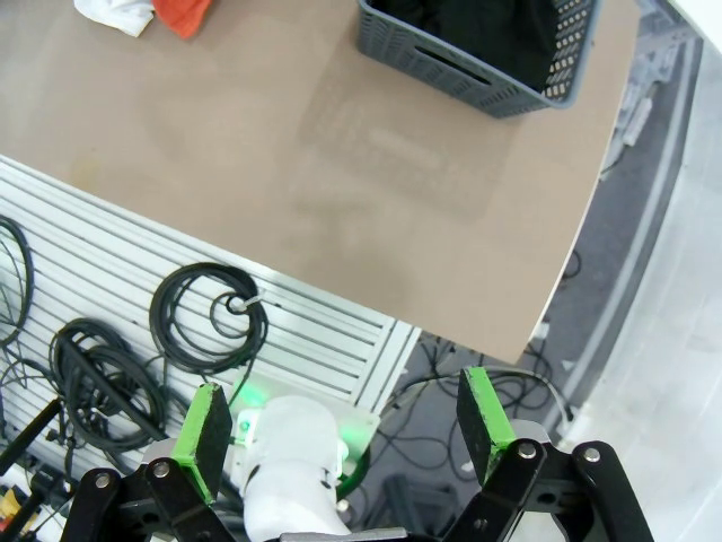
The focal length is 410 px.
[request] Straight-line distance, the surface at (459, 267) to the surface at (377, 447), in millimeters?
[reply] 1244 mm.
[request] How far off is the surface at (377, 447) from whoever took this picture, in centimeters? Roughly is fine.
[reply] 152 cm.
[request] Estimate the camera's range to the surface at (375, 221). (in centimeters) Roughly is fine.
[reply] 45 cm.
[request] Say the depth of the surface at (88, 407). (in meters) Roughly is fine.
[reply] 0.57 m.
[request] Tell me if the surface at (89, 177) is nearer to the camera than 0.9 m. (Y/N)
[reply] Y.
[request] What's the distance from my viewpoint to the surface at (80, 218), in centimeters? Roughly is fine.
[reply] 54 cm.
